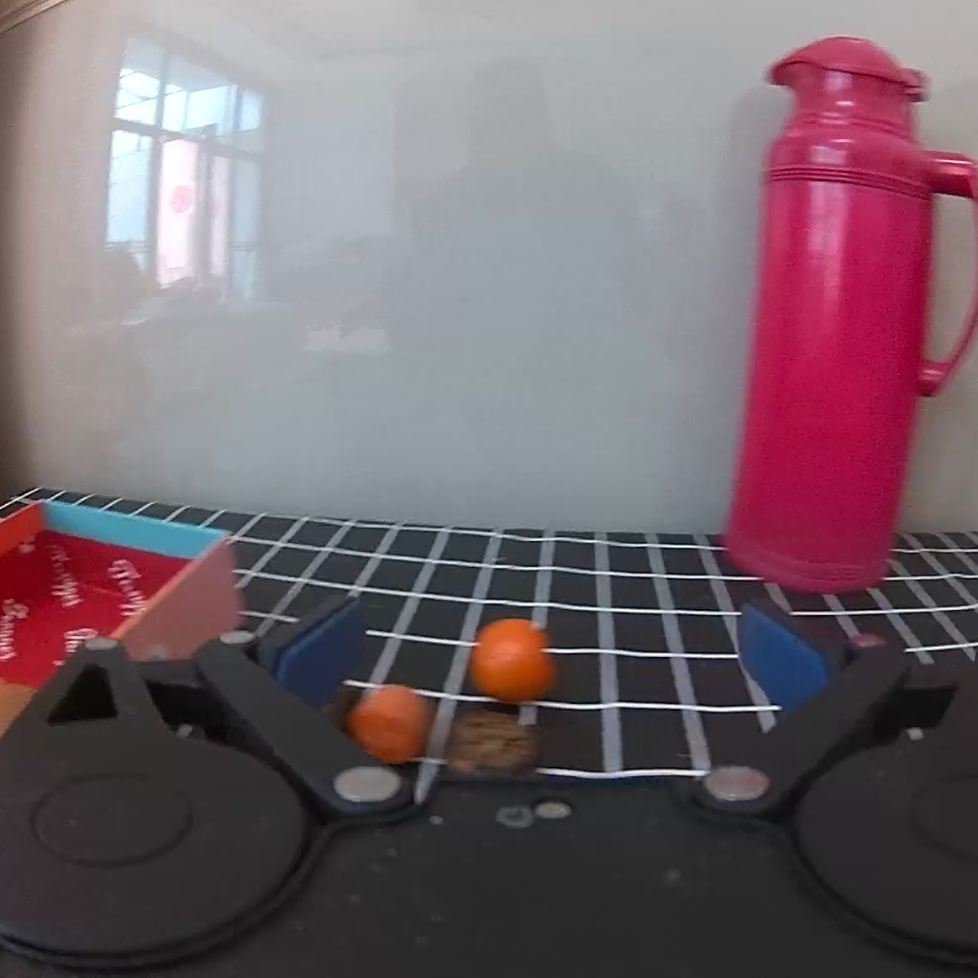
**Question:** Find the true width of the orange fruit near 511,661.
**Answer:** 3.9 centimetres.

